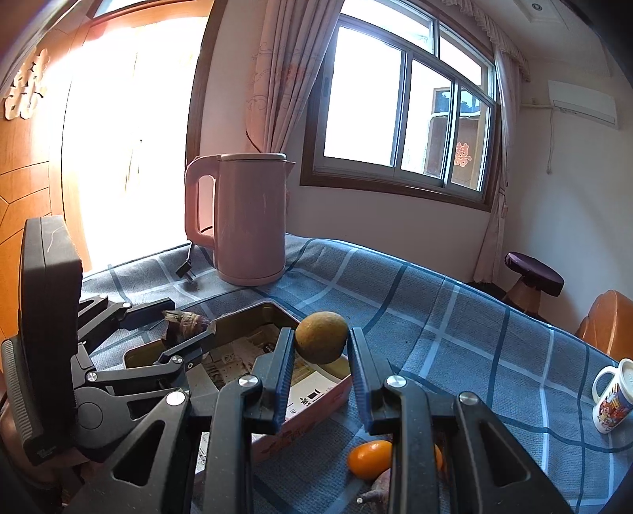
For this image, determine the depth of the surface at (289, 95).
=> Roughly 80.6 cm.
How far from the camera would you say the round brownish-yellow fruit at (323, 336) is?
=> Approximately 10.9 cm.
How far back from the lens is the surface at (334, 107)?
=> 108.0 cm from the camera.
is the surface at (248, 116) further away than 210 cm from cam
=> No
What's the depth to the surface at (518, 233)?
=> I'd estimate 177.5 cm.
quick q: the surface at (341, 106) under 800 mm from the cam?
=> No
